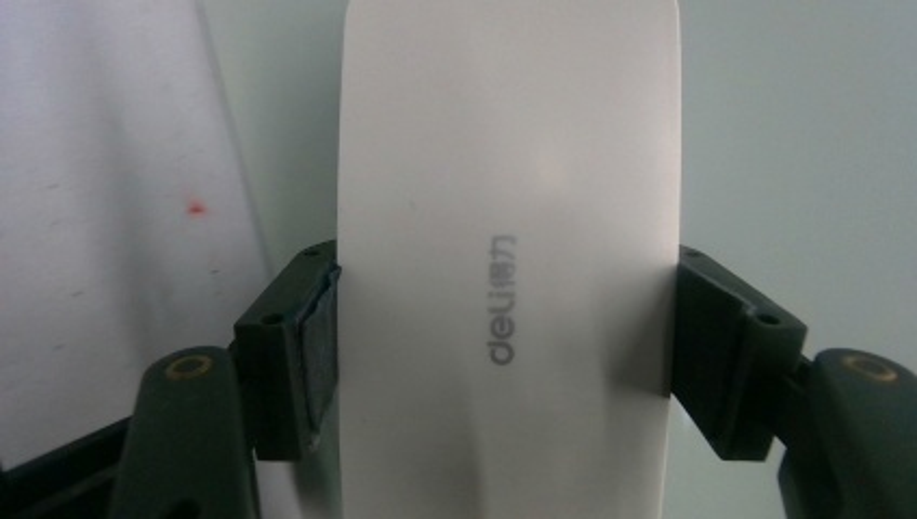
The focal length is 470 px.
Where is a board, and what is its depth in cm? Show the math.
Location: (511, 187)
Endpoints: (340, 259), (675, 259)
Apparent size = 675 - 340 = 335 px
Actual size ≈ 6.1 cm
Depth = focal length * actual size / apparent size = 470 * 6.1 / 335 = 8.6 cm
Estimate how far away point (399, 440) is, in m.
0.087
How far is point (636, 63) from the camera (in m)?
0.085
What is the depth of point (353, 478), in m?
0.089
